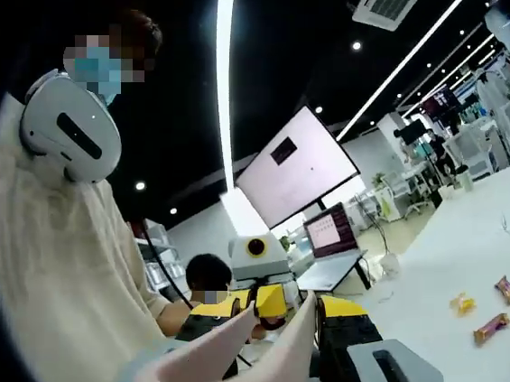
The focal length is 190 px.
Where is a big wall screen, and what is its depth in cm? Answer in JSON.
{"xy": [292, 165], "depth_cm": 83.3}
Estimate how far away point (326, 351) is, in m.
0.056
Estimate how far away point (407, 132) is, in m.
2.913
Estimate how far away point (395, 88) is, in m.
3.695
